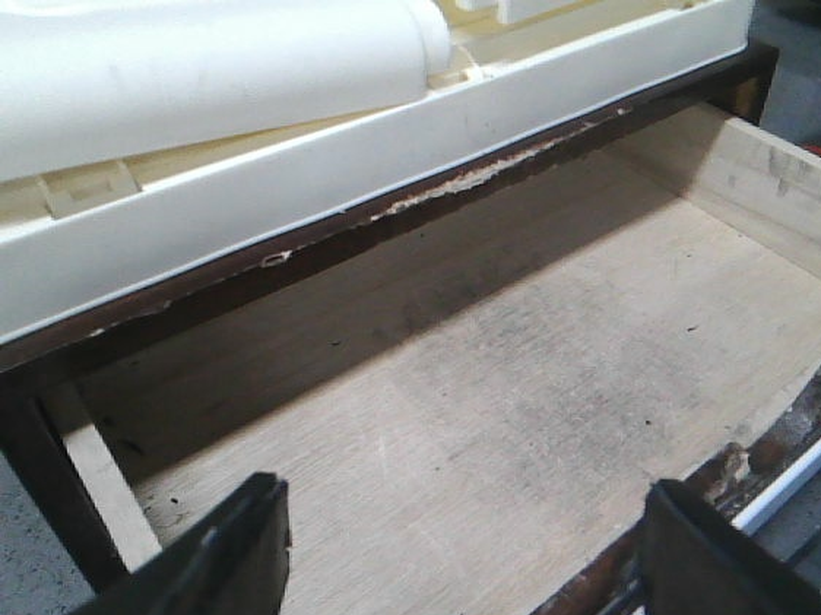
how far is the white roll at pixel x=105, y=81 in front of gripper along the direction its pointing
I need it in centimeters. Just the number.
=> 8.0
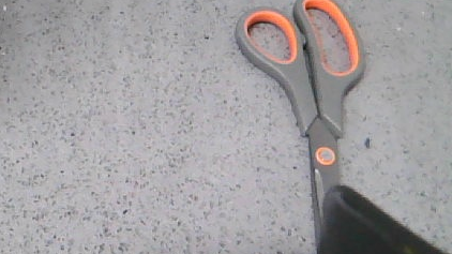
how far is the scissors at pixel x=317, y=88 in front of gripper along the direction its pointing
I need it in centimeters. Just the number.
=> 19.4
